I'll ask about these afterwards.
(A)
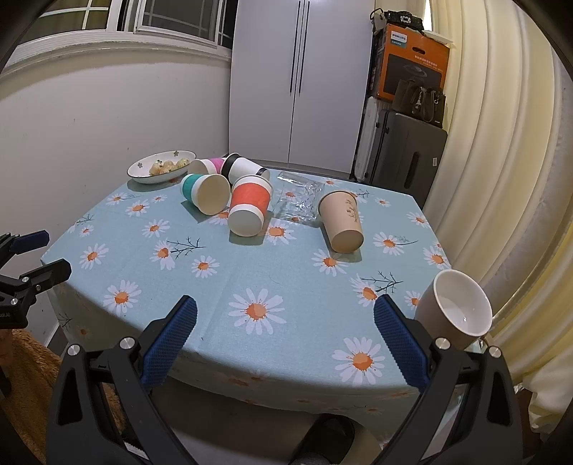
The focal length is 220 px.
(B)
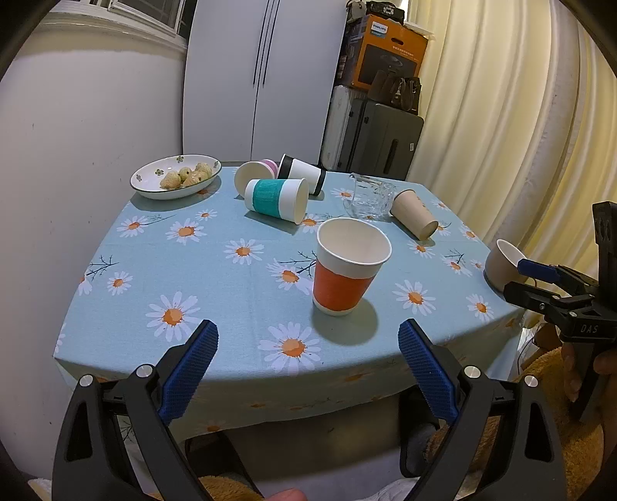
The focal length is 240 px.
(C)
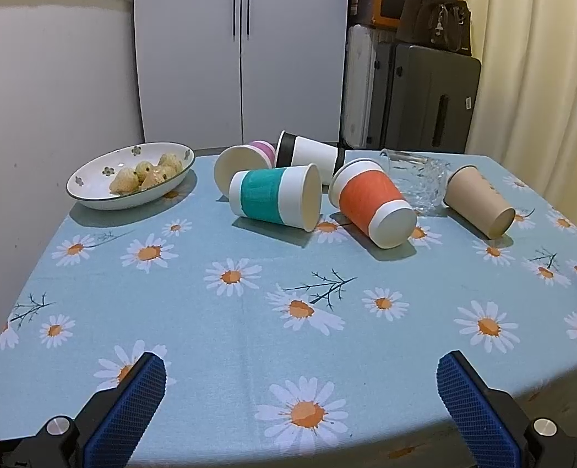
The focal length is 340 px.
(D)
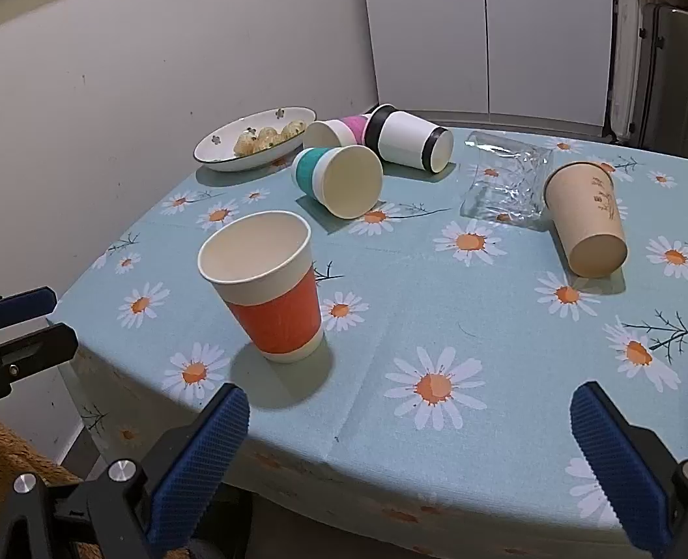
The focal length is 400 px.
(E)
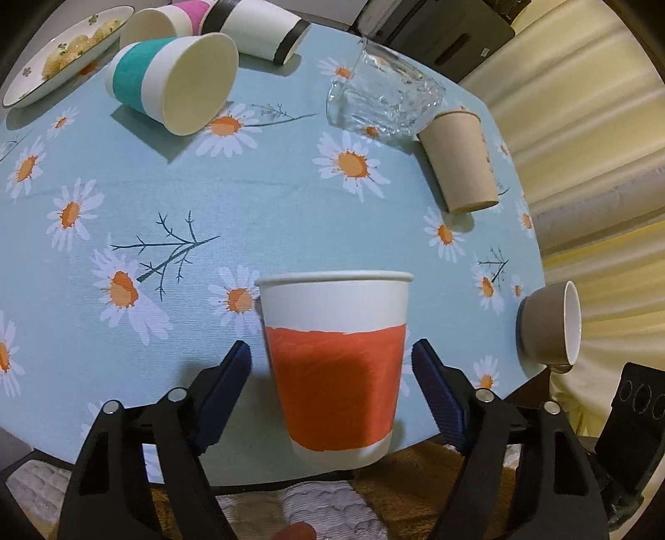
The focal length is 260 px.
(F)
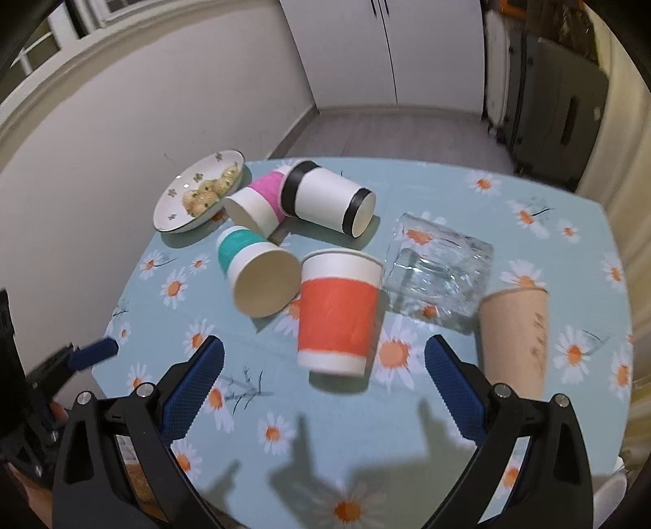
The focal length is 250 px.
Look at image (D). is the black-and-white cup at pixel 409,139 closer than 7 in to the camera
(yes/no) no
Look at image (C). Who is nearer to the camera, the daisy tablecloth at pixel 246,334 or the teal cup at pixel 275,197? the daisy tablecloth
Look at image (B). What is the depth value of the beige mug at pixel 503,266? 13 in
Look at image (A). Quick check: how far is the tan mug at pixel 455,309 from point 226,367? 12 in
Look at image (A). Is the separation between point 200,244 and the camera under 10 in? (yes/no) no
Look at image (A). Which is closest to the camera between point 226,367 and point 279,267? point 226,367
